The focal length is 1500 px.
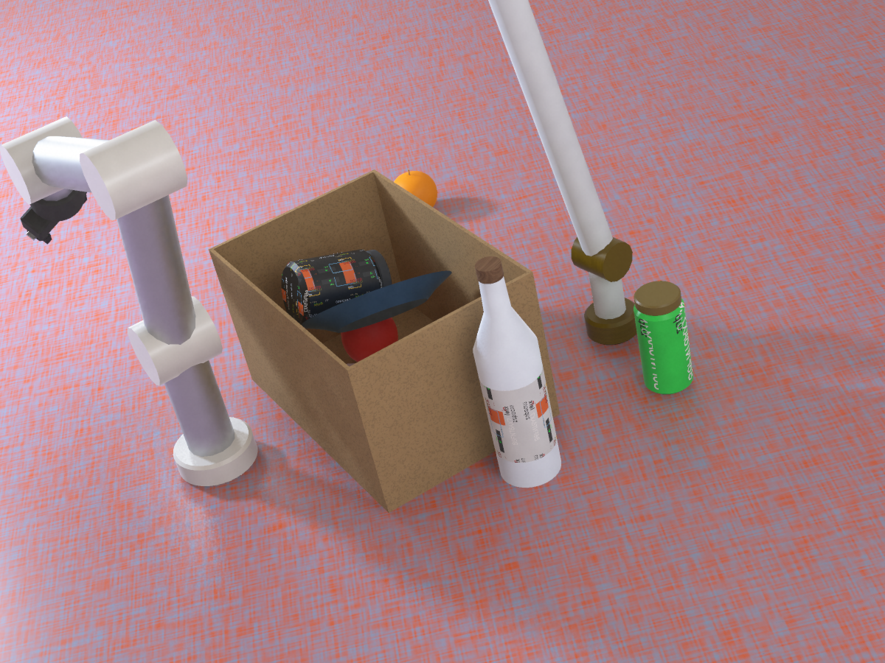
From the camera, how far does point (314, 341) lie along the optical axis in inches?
69.11

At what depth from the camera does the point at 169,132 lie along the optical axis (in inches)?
110.50

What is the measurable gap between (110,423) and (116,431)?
23 millimetres

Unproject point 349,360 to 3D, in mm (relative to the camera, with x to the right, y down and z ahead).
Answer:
(-129, 41, 2090)

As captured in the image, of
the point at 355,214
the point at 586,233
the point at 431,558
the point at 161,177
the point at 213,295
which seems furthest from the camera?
the point at 213,295

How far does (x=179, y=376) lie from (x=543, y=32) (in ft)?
4.21

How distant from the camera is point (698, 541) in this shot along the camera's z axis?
1680mm

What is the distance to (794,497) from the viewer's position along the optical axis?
1707 mm

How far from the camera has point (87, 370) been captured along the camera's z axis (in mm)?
2205

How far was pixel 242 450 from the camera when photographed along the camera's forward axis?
1922 millimetres

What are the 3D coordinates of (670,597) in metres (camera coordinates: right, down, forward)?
(0.246, 0.288, 1.620)

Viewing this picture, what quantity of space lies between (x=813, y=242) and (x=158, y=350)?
3.042 ft

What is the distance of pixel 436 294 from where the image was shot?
2.07 metres

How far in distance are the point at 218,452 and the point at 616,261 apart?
56.8 centimetres

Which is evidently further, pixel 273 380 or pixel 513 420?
pixel 273 380

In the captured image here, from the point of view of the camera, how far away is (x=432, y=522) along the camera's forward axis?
1.79m

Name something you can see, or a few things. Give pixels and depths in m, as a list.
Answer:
- bottle (513, 386): 1.719 m
- plate (377, 304): 1.843 m
